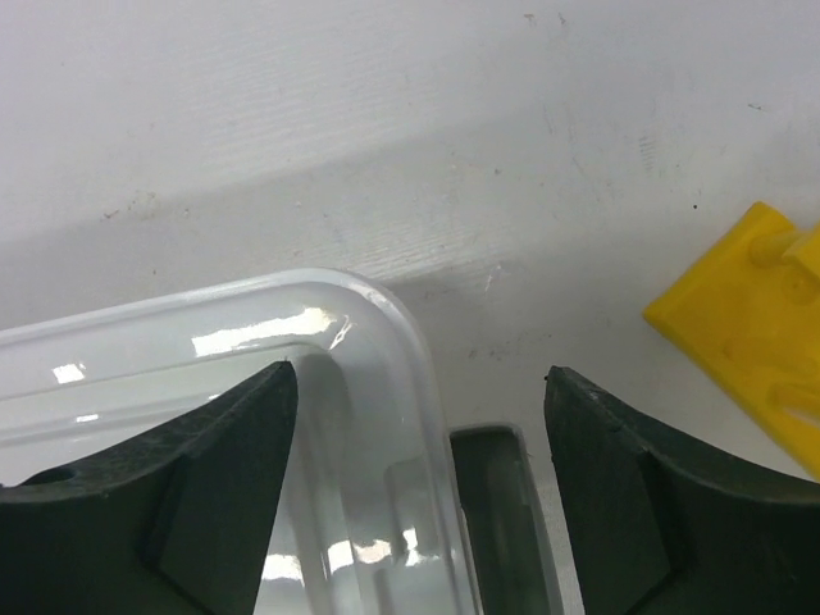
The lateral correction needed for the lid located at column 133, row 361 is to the left.
